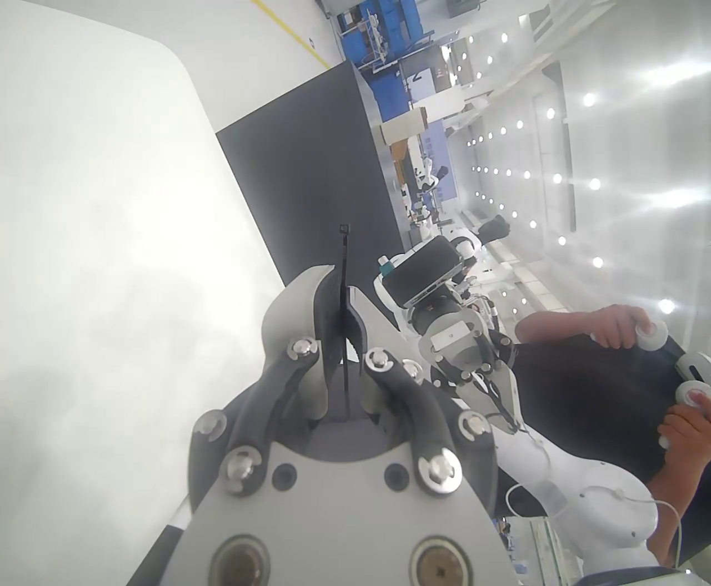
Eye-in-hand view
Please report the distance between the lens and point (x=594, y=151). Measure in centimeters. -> around 438.1 centimeters
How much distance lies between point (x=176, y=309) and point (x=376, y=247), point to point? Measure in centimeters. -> around 55.4 centimeters
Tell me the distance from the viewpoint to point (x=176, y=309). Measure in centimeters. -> around 35.5 centimeters
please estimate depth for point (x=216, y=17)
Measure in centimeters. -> around 162.9 centimeters
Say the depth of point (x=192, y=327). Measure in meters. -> around 0.372 meters
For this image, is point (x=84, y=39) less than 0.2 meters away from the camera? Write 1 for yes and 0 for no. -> 0
